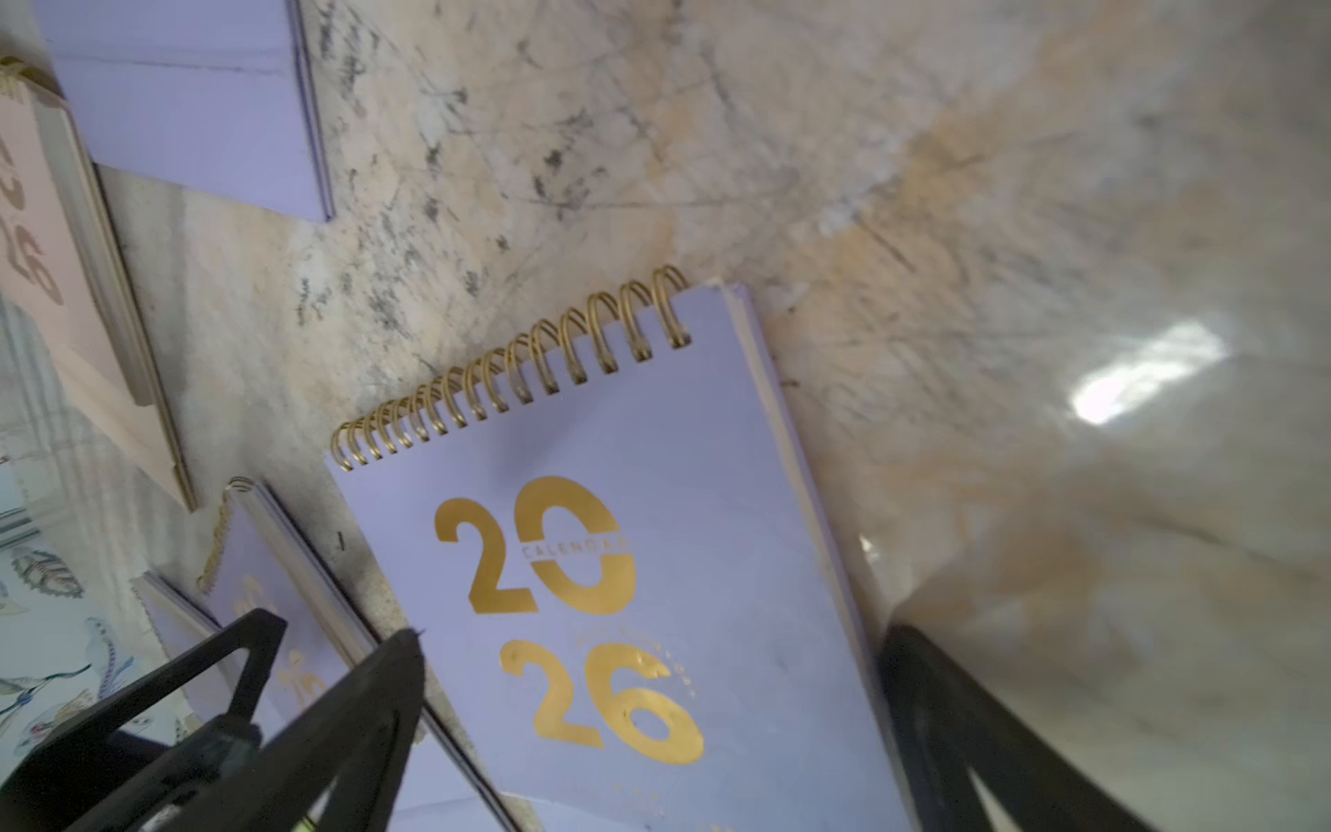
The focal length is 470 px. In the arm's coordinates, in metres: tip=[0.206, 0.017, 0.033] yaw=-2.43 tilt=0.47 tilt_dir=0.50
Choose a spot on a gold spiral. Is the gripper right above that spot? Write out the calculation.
Gold spiral: at (501, 356)
Going straight down, the gripper lands at: (676, 621)
Error right in the image ≈ -0.052 m
Error up in the image ≈ 0.049 m
Image right, in the arm's axes = (cos(yaw), sin(yaw)) = (cos(-2.43), sin(-2.43)) = (-0.757, -0.653)
Image up, in the arm's axes = (-sin(yaw), cos(yaw)) = (0.653, -0.757)
Move = error right × image right + error up × image up = -0.052 × (-0.757, -0.653) + 0.049 × (0.653, -0.757) = (0.071, -0.003) m
Target = tip + move = (0.206, 0.017) + (0.071, -0.003) = (0.277, 0.014) m
Distance to move = √(0.071² + (-0.003)²) = 0.071 m
Lined up (within 0.02 m)? 0.071 ≥ 0.02, so no
